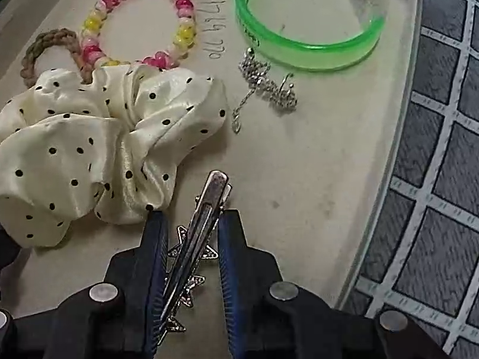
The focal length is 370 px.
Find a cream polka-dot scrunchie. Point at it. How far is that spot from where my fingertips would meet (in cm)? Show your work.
Where the fingertips would meet: at (192, 232), depth ≈ 12.9 cm
Cream polka-dot scrunchie: at (69, 150), depth ≈ 12.3 cm
Ahead = object depth − fingertip depth = 12.3 − 12.9 = -0.6 cm
Right of the fingertips ≈ -4.3 cm
Down from the fingertips ≈ -3.0 cm
Total distance = √(ahead² + right² + down²) = √((-0.6)² + (-4.3)² + (-3.0)²) = 5.3 cm
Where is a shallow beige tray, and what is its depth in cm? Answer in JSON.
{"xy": [310, 175], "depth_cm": 14.0}
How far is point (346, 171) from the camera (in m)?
0.137
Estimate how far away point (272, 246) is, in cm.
13.2
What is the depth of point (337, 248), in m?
0.126
